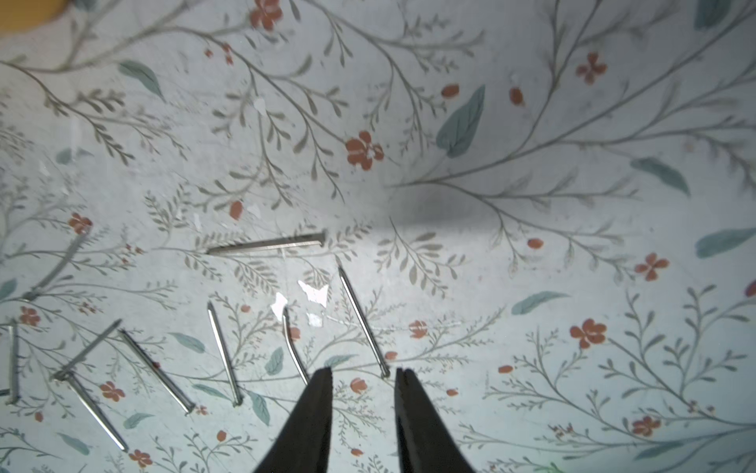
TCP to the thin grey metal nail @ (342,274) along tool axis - 69 millimetres
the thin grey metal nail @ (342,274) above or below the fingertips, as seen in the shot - above
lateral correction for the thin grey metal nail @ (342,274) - left
